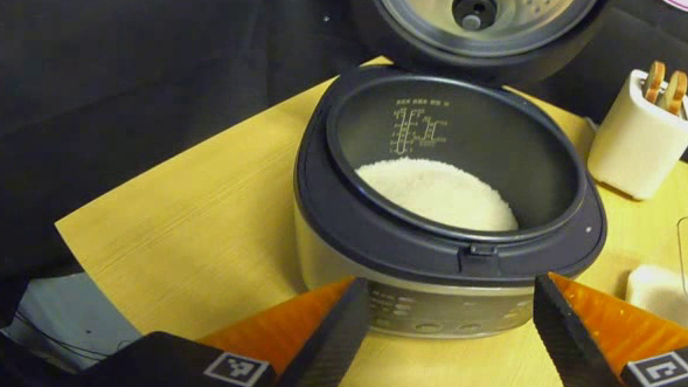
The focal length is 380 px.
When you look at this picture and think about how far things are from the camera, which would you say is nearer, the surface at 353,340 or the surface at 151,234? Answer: The surface at 353,340 is closer.
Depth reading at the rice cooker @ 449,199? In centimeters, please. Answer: I'd say 35.0 centimetres.
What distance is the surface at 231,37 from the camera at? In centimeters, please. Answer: Around 86.0 centimetres.
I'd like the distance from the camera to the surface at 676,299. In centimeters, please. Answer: About 29.5 centimetres from the camera.
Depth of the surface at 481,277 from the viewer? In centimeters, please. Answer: Roughly 18.9 centimetres from the viewpoint.
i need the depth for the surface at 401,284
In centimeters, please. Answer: It's about 19.9 centimetres away.
